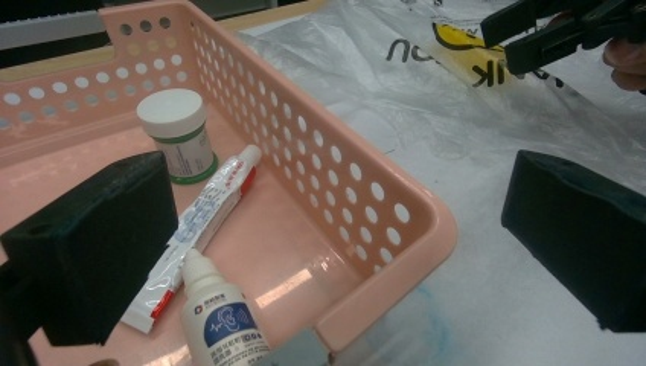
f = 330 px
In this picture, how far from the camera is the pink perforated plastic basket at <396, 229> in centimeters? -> 14.5 cm.
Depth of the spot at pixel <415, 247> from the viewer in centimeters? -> 11.0 cm.
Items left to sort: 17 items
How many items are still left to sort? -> There are 17 items left to sort.
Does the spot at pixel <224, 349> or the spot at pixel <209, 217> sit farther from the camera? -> The spot at pixel <209, 217>.
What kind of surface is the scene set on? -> A table with a white covering
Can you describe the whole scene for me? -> A pink basket with round holes holds a white-lidded jar, a white and red tube and a small white bottle with a picture of an ear on its label. Crinkled clear plastic with black and yellow printing lies beside the basket. Dark gripper jaws show at the left and right edges, and another dark gripper is at the top right.
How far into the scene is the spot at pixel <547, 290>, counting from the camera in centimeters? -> 18.9 cm.
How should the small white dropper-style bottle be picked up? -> Grip it gently around its body and keep it upright, without squeezing hard.
